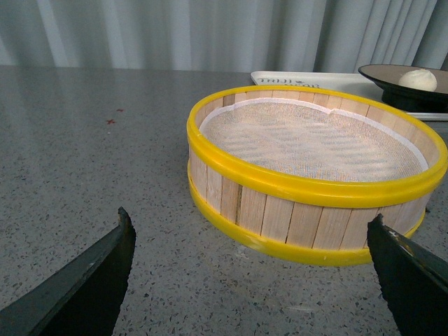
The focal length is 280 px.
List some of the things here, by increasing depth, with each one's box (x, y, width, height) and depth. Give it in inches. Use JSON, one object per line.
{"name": "yellow rimmed wooden basket", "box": [187, 85, 261, 181], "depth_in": 7.2}
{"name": "white ball", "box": [398, 69, 40, 23], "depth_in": 18.3}
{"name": "white tray", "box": [251, 71, 197, 50], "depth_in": 25.8}

